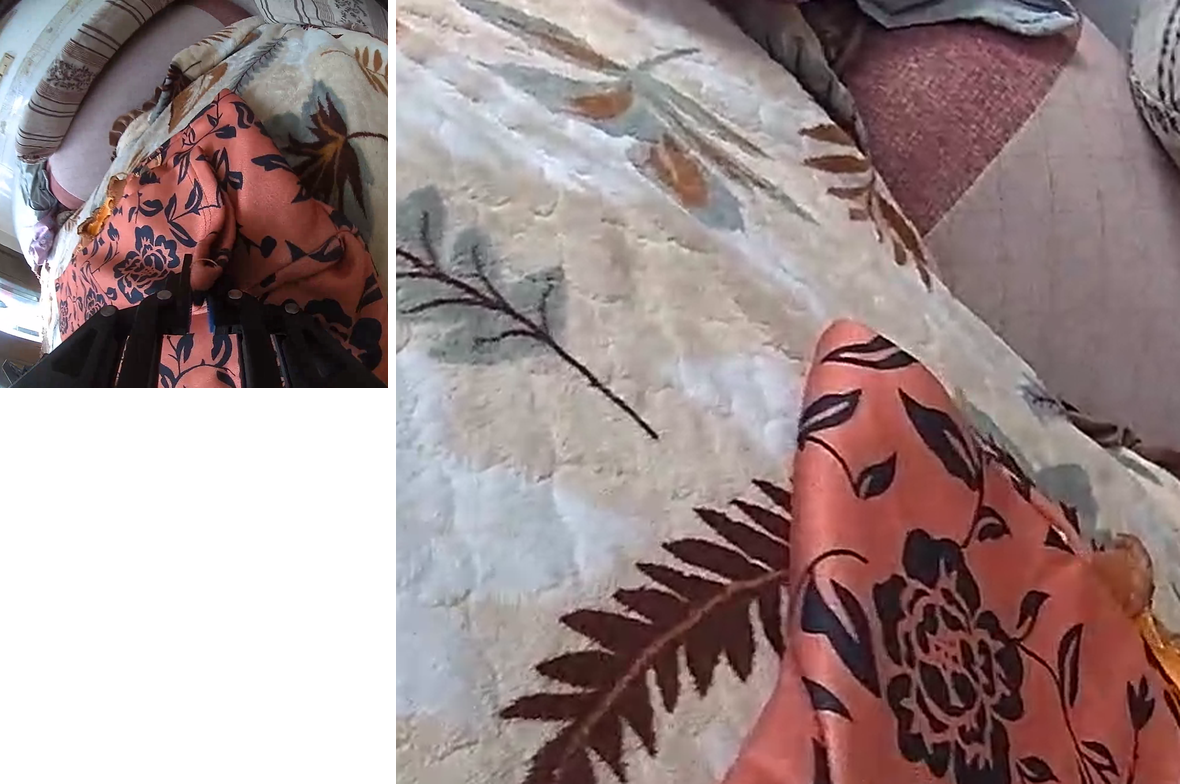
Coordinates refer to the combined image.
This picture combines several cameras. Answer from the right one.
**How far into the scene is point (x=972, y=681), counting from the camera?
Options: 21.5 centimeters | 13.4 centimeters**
21.5 centimeters

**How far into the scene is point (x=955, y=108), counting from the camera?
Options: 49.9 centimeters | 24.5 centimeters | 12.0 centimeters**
49.9 centimeters

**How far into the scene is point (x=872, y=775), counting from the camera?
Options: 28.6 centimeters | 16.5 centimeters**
16.5 centimeters

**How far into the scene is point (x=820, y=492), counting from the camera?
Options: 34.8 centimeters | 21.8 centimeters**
21.8 centimeters

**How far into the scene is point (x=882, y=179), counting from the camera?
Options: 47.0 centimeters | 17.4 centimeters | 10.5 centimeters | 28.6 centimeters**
47.0 centimeters

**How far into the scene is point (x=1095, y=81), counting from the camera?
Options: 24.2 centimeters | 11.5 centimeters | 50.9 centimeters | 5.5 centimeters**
50.9 centimeters

